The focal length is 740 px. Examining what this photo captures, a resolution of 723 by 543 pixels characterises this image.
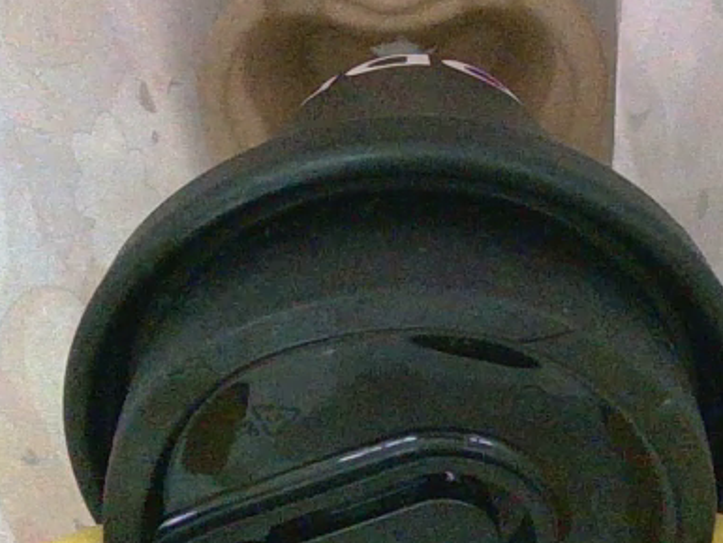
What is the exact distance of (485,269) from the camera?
0.07m

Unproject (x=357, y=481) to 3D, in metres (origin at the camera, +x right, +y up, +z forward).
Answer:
(0.000, -0.022, 0.076)

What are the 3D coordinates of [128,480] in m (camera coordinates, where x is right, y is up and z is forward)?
(-0.025, -0.022, 0.079)

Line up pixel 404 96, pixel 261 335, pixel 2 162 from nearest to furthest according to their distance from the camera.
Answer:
pixel 261 335 → pixel 404 96 → pixel 2 162

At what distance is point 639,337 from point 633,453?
0.01m

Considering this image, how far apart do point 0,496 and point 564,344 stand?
10.6cm

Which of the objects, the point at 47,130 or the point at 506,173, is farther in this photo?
the point at 47,130

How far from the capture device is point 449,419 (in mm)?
74

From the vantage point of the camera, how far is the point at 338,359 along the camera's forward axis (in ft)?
0.24

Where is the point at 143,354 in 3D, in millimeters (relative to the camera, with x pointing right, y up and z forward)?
(-24, -9, 82)

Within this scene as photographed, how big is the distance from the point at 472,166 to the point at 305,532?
0.143 ft

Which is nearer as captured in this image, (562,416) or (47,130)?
(562,416)

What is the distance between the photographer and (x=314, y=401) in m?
0.07

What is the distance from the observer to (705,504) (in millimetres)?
78

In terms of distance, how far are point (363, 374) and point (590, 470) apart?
2.7cm

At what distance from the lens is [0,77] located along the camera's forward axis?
14.8 cm

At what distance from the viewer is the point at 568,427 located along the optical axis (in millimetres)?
74

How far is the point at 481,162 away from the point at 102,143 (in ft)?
0.43

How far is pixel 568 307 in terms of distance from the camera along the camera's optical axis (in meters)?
0.07

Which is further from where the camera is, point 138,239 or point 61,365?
point 61,365

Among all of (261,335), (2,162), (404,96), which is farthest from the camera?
(2,162)

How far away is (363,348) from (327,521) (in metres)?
0.02

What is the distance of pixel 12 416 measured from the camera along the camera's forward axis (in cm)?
13.6
